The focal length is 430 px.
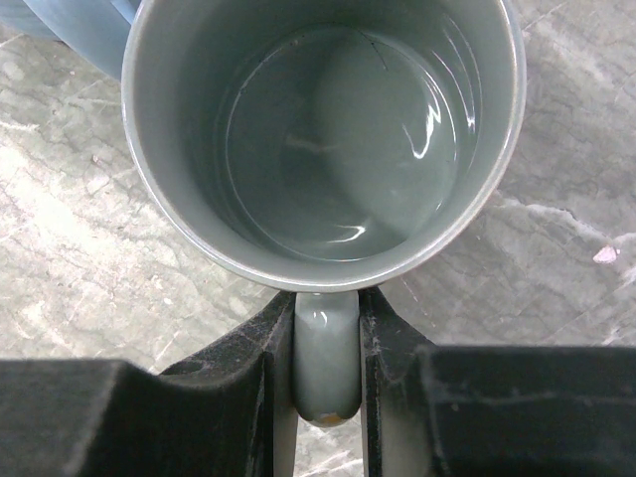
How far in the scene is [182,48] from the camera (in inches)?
4.24

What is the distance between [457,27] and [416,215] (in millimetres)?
59

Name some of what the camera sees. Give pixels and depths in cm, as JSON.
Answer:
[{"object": "grey mug", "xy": [318, 149], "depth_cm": 15.3}]

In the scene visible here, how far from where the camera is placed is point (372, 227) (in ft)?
0.491

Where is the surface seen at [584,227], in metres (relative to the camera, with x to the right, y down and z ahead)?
(0.118, -0.005, 0.181)

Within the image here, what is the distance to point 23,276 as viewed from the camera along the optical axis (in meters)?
0.199

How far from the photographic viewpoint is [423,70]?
14.2 centimetres

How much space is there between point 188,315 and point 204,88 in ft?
0.349

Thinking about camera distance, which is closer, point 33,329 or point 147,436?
point 147,436

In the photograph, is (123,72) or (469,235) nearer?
(123,72)

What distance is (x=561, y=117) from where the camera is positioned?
18.1 centimetres

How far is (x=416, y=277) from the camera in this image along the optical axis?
18.7cm

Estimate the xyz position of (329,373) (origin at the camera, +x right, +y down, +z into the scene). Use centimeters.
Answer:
(0.3, 3.3, 10.6)

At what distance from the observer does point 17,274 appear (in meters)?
0.199

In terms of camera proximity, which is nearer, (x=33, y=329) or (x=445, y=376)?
(x=445, y=376)

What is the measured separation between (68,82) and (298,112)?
0.114m

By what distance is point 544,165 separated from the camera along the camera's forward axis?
0.182 metres

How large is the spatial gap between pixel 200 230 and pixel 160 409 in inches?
2.13
